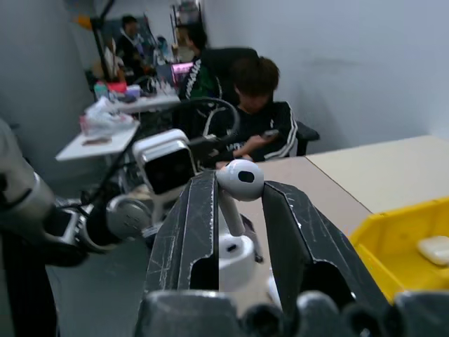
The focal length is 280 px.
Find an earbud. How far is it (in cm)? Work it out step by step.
Pixel: (240, 178)
Edge pixels: (239, 159), (239, 200)
Apparent size = 200 - 159 = 41 px
Physical size ~ 1.6 cm
Depth = focal length * physical size / apparent size = 280 * 1.6 / 41 = 10.9 cm
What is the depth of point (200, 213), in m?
0.070
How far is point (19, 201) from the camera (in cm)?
29.4
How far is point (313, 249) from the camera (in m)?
0.062
